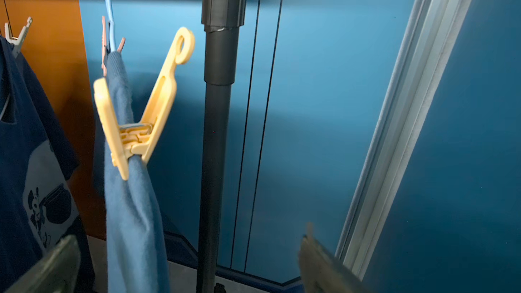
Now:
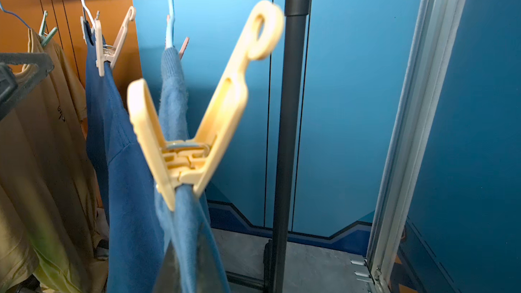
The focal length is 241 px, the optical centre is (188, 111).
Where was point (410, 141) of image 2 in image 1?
[372, 203]
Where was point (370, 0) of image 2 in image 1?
[343, 41]
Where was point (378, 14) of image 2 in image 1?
[350, 58]
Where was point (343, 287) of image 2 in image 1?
out of view
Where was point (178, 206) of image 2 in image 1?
moved
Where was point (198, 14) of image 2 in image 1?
[152, 31]
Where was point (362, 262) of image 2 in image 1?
out of view
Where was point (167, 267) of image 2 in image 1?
on the gripper
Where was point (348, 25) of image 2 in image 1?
[317, 66]
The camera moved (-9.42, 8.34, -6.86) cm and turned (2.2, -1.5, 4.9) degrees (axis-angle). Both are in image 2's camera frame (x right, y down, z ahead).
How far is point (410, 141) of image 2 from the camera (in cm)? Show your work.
Match in image 1: (372, 203)
Lens distortion: small, but non-square pixels can throw off triangulation
Depth ≈ 47.9 cm
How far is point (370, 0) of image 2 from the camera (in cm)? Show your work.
Match in image 1: (343, 41)
Lens distortion: small, but non-square pixels can throw off triangulation
Depth ≈ 45.5 cm
